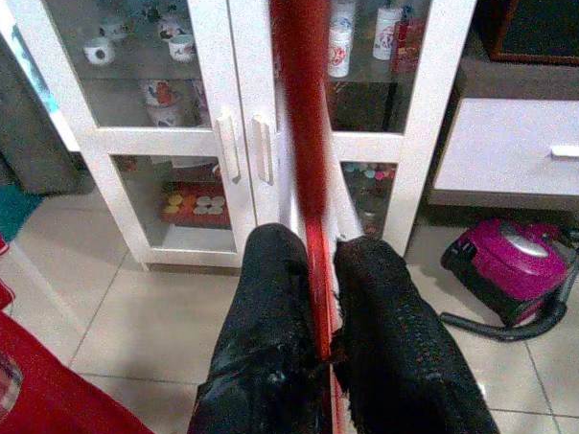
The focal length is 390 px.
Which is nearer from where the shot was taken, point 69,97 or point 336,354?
point 336,354

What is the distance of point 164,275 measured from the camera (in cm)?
105.2

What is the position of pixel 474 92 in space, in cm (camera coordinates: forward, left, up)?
(61.5, -29.5, 19.9)

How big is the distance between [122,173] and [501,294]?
0.892m

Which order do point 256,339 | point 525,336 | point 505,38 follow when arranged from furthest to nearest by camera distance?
point 525,336 > point 505,38 > point 256,339

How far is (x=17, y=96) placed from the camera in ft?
3.293

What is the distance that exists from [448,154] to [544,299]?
1.603ft

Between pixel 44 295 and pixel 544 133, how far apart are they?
118.8 cm

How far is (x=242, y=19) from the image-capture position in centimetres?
57.0

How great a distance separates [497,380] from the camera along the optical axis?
2.788 feet

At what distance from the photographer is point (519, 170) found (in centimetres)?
70.0

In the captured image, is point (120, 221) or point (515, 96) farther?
point (120, 221)

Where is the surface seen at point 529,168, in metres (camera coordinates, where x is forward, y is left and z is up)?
(0.694, -0.433, 0.088)

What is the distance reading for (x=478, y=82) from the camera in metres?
0.609

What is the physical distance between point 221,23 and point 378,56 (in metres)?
0.252

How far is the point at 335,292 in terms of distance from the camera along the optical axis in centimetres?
8.5

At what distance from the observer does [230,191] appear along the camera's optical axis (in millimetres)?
802

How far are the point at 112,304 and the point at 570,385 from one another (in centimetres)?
108.9

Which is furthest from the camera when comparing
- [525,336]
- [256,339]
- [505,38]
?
[525,336]

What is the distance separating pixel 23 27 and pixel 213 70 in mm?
303

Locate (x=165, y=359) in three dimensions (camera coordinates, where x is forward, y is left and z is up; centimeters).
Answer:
(89.3, 28.5, -32.7)

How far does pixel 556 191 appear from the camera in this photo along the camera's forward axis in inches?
28.61
